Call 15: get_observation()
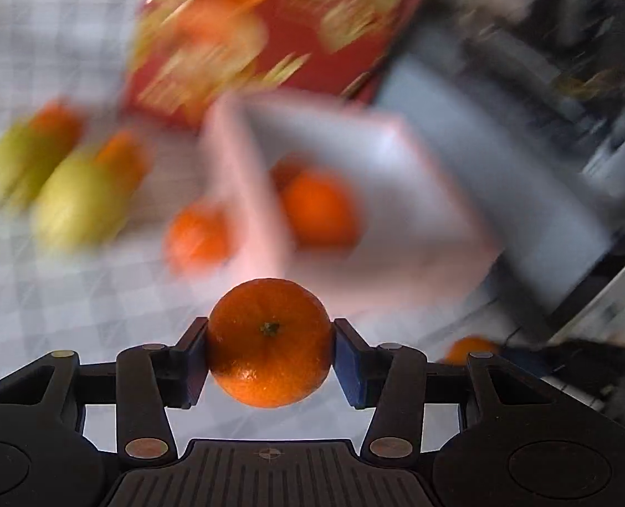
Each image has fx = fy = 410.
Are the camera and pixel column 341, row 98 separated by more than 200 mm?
Yes.
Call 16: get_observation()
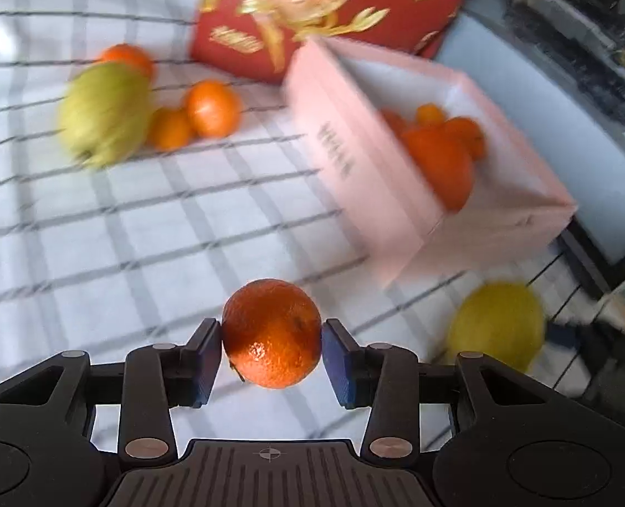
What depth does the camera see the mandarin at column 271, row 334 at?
130 mm.
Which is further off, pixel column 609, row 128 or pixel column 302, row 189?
Pixel column 609, row 128.
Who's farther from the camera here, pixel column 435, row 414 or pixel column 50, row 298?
Pixel column 435, row 414.
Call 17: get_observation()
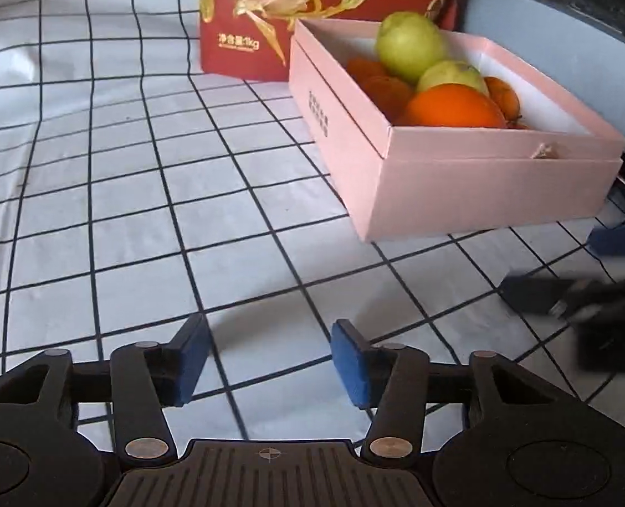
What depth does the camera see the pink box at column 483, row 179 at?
206 mm.
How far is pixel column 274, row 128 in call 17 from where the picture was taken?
298 mm.
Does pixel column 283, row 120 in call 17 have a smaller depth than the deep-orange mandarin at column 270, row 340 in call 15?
No.
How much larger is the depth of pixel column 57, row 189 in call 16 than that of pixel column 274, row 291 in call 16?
66 mm.
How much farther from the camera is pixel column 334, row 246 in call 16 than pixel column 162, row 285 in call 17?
77 mm.
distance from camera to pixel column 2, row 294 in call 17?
166 mm.
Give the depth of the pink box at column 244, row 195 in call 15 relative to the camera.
279 mm.
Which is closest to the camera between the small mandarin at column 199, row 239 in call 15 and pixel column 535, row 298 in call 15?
The small mandarin at column 199, row 239 in call 15.
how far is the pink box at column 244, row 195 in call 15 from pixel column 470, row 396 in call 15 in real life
224 mm.
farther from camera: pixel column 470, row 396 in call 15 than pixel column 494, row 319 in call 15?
No.
